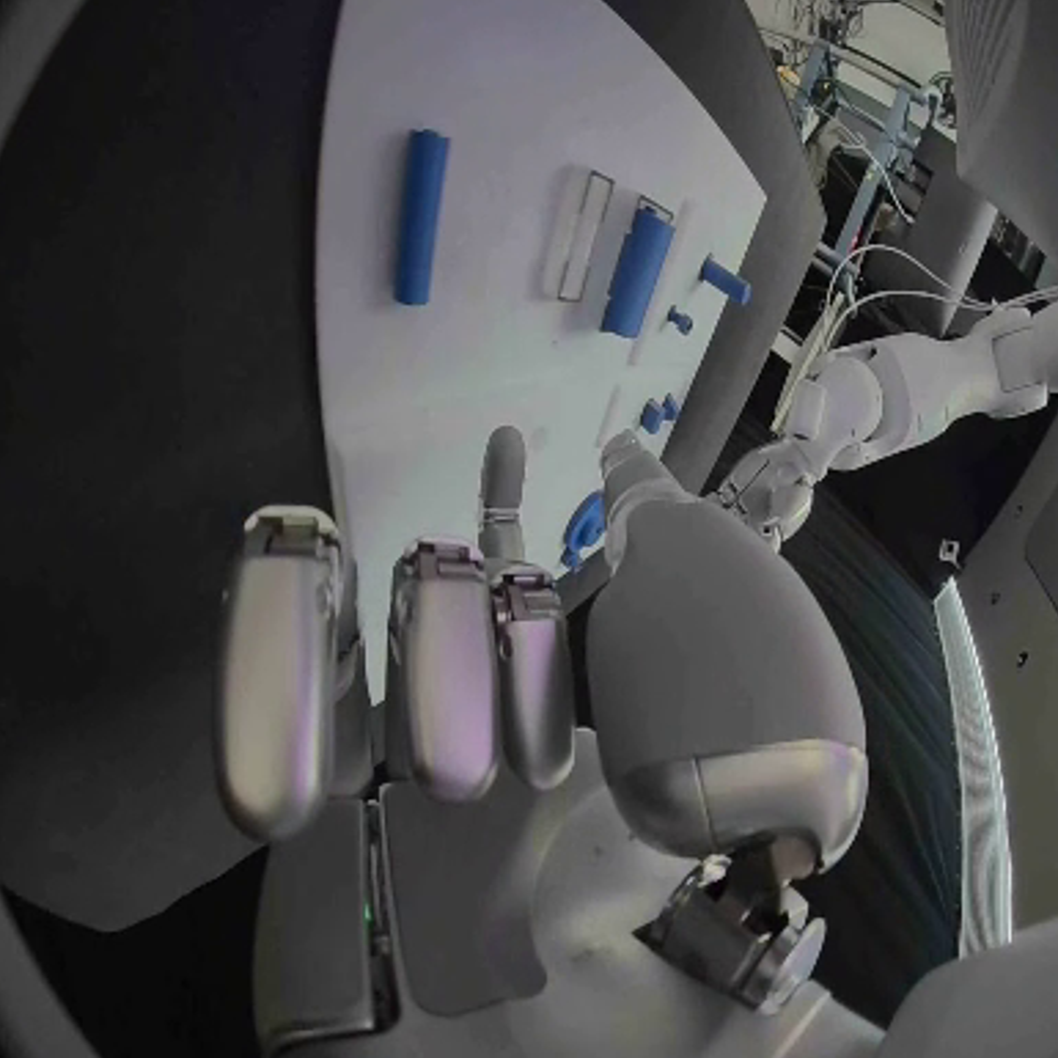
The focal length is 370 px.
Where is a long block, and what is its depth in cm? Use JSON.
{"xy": [641, 267], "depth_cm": 18.3}
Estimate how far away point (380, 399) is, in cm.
14.6
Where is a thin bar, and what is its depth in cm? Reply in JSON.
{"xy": [421, 218], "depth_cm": 10.7}
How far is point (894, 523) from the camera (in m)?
2.053
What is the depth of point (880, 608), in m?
1.642
